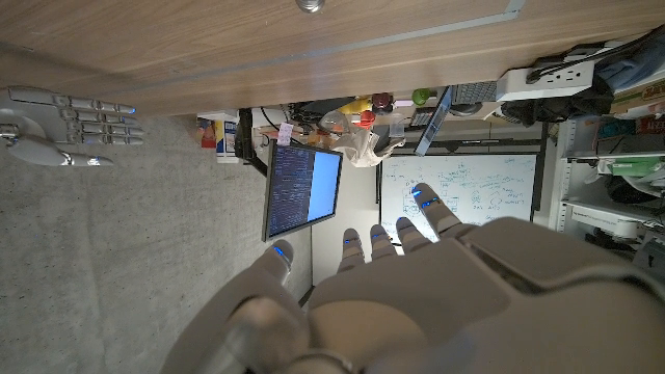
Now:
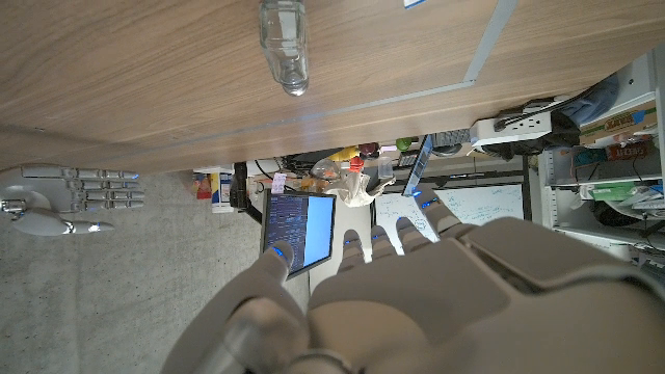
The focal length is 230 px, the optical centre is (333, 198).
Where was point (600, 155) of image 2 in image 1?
[627, 127]
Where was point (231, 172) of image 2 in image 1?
[235, 121]
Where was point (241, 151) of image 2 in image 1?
[246, 93]
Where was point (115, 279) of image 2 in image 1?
[125, 220]
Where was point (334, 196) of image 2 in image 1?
[340, 154]
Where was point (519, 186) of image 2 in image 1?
[533, 156]
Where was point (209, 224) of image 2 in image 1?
[214, 174]
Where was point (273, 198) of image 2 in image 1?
[279, 150]
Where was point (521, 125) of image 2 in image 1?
[557, 77]
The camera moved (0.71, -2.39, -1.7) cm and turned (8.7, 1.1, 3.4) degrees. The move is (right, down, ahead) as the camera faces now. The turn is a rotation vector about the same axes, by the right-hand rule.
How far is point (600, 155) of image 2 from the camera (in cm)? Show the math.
Same point in image 1: (627, 127)
Lens distortion: small
Without the rotation = (627, 127) rotated by (-8.7, -1.1, -3.4) degrees = (601, 149)
Shift in y = 149 - 155 = -6 px, too small to triangulate
Depth by eye ~ 156.9 cm
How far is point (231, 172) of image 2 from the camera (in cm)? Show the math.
Same point in image 1: (235, 121)
Lens distortion: small
Without the rotation = (235, 121) rotated by (-8.7, -1.1, -3.4) degrees = (230, 164)
Shift in y = 164 - 172 = -8 px, too small to triangulate
Depth by eye ~ 123.7 cm
